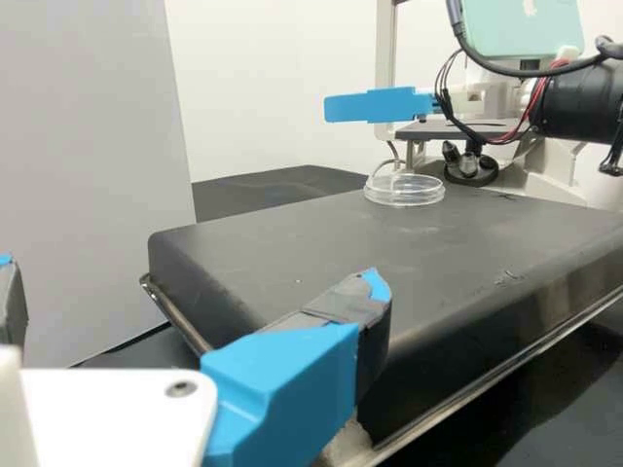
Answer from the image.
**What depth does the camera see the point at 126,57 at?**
around 39.3 cm

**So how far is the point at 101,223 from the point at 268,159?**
around 104.6 cm

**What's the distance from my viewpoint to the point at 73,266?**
around 40.2 cm

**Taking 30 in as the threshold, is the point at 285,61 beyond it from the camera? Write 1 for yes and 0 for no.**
1

